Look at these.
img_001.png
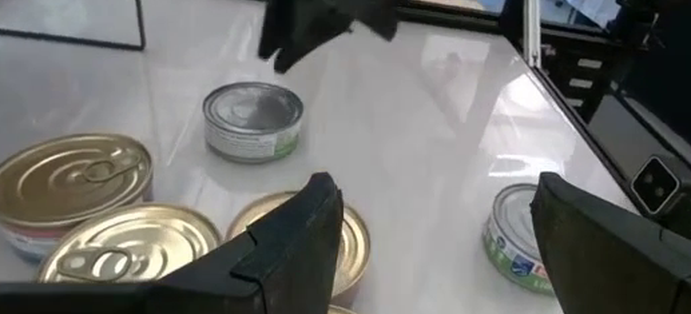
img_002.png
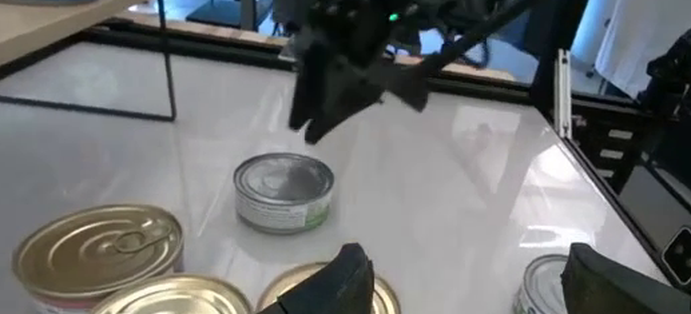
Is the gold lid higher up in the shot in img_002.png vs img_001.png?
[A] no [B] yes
A
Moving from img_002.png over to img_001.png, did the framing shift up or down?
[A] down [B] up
A
